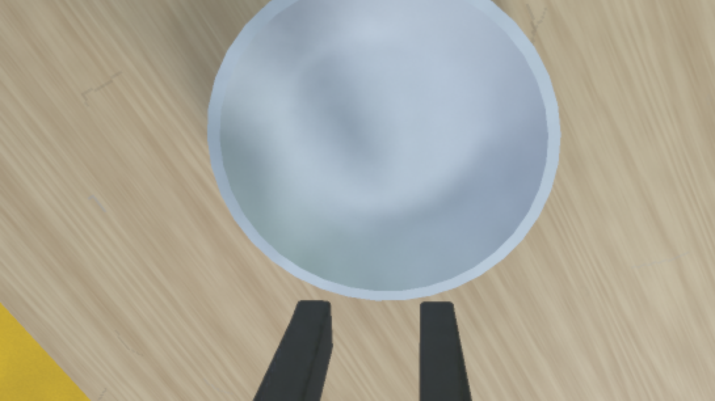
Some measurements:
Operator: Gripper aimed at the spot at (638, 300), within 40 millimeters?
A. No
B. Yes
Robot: A
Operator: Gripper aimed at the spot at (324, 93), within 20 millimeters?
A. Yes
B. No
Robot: B
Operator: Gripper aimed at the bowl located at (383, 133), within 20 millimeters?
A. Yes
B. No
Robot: B
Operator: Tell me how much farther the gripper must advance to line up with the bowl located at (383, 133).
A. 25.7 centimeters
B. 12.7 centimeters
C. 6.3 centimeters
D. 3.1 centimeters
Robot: D
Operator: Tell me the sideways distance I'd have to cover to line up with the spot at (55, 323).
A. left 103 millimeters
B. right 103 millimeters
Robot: A
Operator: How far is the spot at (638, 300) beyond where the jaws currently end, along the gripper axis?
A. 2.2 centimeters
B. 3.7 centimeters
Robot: B
